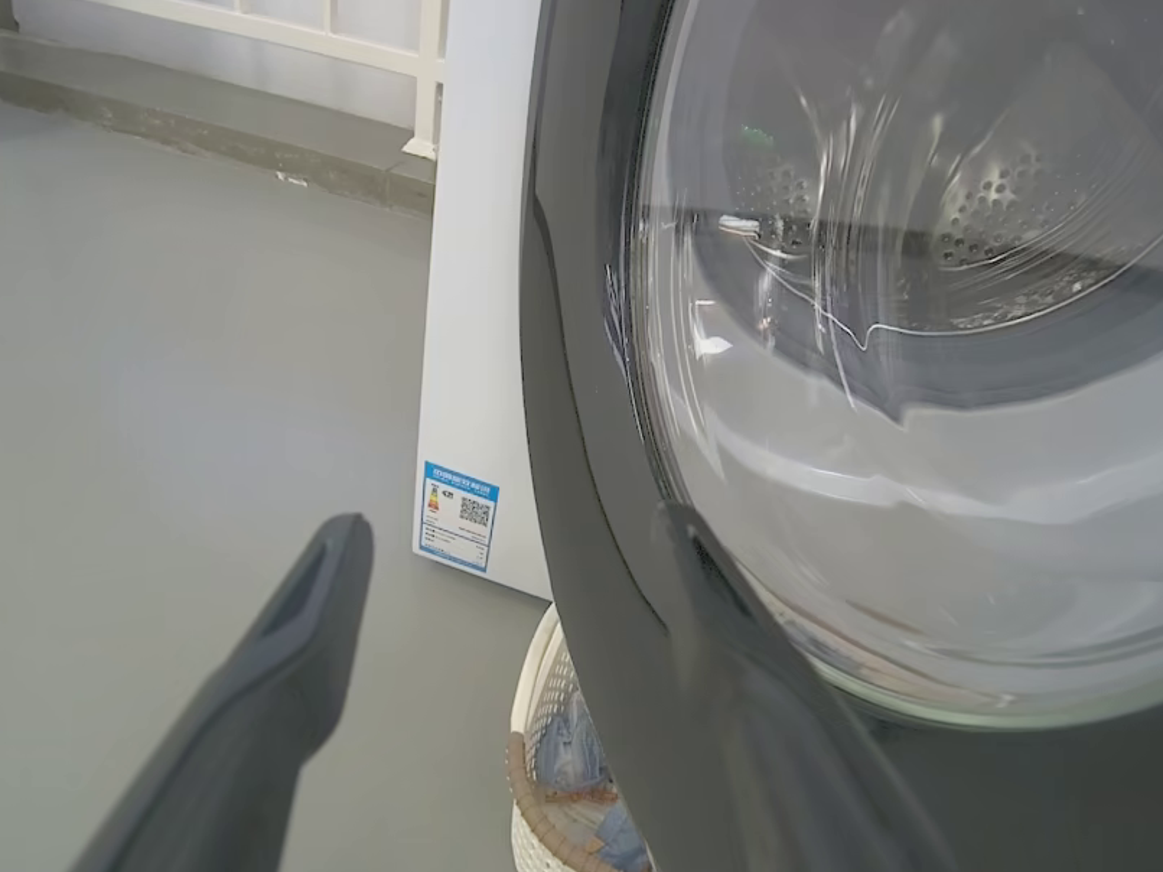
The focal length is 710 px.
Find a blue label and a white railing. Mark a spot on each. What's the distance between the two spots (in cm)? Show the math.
Blue label: pixel (458, 519), depth ~ 57.4 cm
White railing: pixel (188, 13), depth ~ 116.2 cm
Offset in the image plane ~ 90.7 cm
Depth offset = 116.2 - 57.4 = 58.8 cm
Straight-line distance = sqrt(offset in the image plane**2 + depth offset**2) = sqrt(90.7**2 + 58.8**2) = 108.1 cm
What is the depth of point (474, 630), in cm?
58.3
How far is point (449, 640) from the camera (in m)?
0.574
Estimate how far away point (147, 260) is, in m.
0.938
